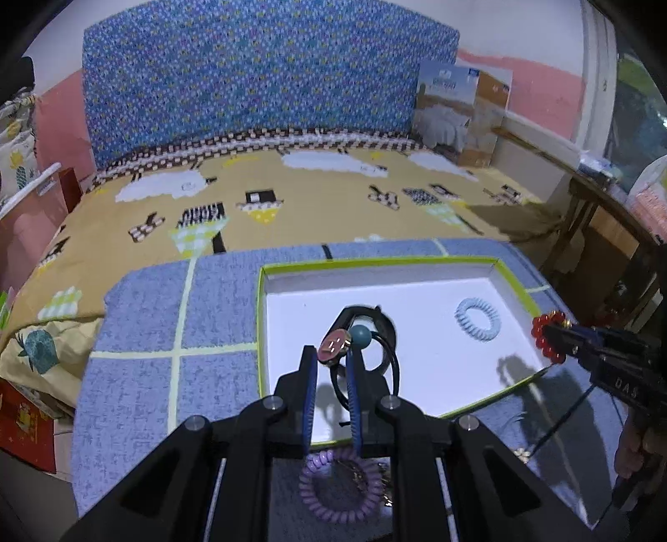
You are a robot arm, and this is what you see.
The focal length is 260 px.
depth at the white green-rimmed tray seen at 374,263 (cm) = 24.5
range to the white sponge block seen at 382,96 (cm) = White sponge block not visible
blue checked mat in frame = True
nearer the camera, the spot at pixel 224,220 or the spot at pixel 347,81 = spot at pixel 224,220
